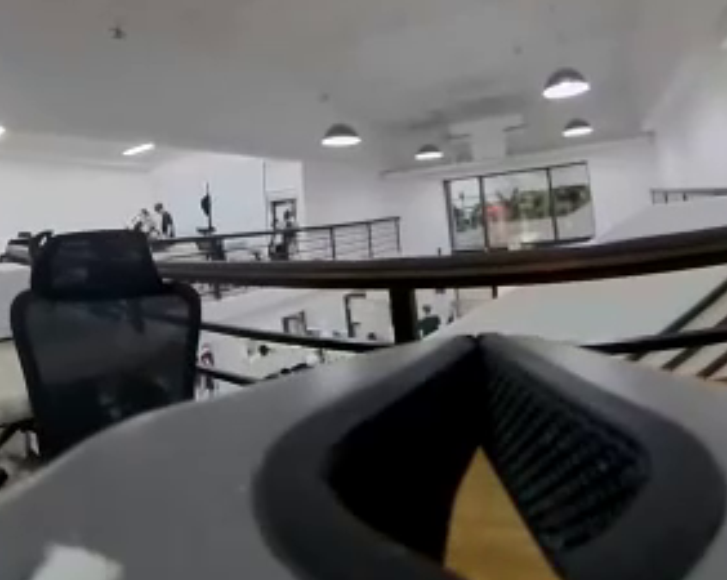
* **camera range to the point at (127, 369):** 0.983 metres
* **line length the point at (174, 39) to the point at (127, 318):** 4.354 metres
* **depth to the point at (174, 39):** 3.831 metres
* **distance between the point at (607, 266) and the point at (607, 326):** 1.451 metres
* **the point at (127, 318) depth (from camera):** 1.000 metres
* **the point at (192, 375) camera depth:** 1.034 metres
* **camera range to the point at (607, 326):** 1.884 metres
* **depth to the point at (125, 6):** 3.162 metres
